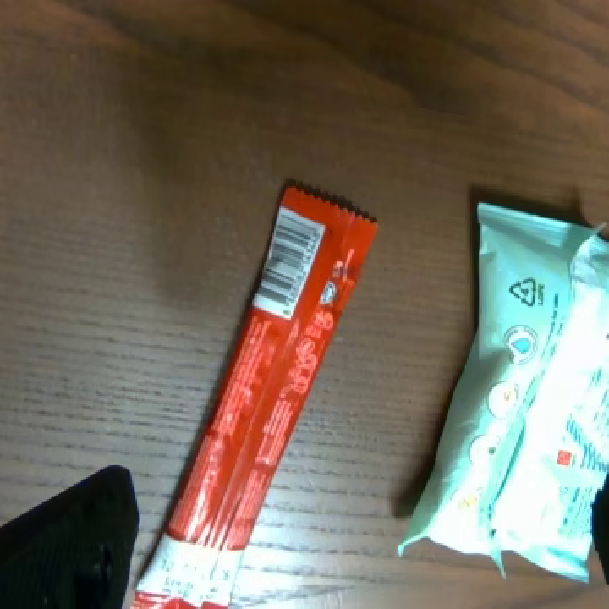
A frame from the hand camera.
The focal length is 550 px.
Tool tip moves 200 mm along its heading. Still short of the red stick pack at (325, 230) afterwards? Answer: No
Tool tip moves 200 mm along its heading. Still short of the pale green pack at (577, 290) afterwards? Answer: No
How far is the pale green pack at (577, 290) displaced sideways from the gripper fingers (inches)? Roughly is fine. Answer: Right by 3 in
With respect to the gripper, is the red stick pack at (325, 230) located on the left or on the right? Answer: Left
